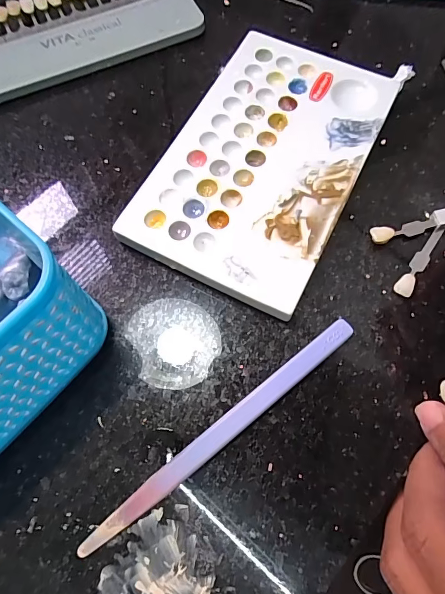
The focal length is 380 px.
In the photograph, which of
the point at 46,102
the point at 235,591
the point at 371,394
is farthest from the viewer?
the point at 46,102

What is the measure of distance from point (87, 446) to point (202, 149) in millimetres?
153

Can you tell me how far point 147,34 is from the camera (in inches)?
9.47

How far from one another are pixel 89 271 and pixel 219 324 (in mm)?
69

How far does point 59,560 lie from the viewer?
0.138 metres

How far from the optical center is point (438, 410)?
149 mm

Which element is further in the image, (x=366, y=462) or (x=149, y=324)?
(x=149, y=324)

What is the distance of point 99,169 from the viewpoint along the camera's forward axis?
0.209m

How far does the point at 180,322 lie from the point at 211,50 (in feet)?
0.598

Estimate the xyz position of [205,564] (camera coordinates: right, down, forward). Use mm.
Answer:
(-6, 101, 137)

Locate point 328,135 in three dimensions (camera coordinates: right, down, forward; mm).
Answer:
(56, -84, 201)

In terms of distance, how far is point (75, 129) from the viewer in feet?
0.724

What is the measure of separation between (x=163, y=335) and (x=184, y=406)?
0.110ft

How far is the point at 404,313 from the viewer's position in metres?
0.175

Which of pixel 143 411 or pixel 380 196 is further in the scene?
pixel 380 196

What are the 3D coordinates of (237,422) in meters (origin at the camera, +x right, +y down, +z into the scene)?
(0.006, 0.052, 0.154)

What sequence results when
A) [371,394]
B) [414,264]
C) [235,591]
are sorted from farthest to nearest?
[414,264] → [371,394] → [235,591]

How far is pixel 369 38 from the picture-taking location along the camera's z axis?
9.77 inches

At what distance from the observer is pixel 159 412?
6.26 inches

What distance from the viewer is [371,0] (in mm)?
262

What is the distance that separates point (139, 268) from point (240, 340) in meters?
0.061

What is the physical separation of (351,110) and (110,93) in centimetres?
13.9
